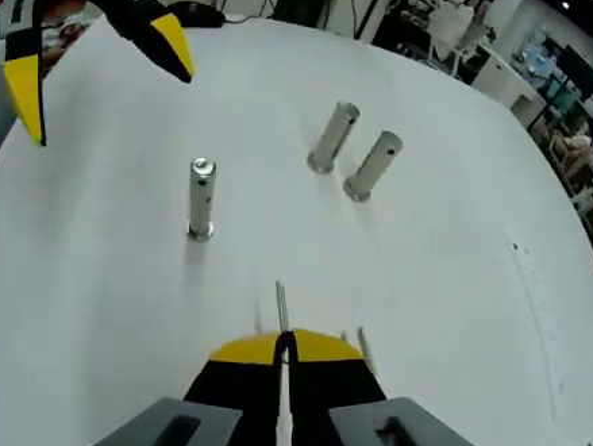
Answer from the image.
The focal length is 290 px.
The cotter pin at [278, 306] from point [332, 76], distance? Answer in a sentence.
The straight-line distance between the cotter pin at [278, 306] and point [332, 76] is 32.6 cm.
Distance of point [242, 287] relative to point [403, 64]? Answer in a sentence.
The real-world distance between point [403, 64] and point [242, 287] is approximately 57.3 cm.
Now determine: the cotter pin at [278, 306] or point [332, 76], which is farther from the camera? Answer in a sentence.
Measured from the camera, the farther of the cotter pin at [278, 306] and point [332, 76] is point [332, 76].
Estimate the distance between the camera and point [250, 234]. Answer in a sentence.
As far as I can tell, point [250, 234] is 19.6 cm from the camera.
